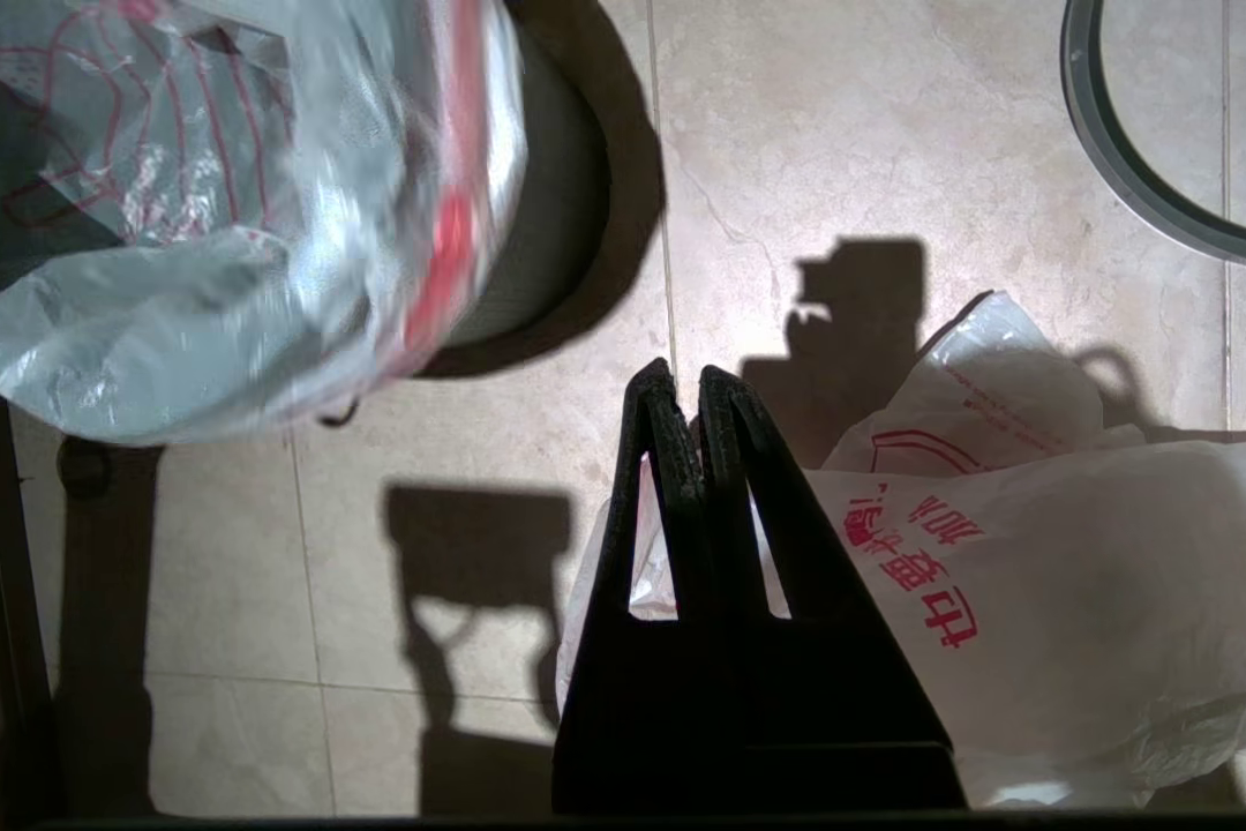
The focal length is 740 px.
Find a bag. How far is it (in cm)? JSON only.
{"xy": [1119, 581], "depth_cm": 30.6}
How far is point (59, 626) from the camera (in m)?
0.662
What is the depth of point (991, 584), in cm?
29.7
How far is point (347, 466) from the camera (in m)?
0.547
